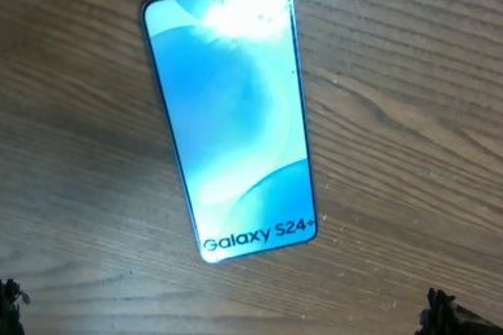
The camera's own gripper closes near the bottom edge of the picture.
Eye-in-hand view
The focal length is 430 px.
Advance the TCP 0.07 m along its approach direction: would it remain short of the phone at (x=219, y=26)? Yes.
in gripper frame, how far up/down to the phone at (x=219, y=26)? Up 0.043 m.
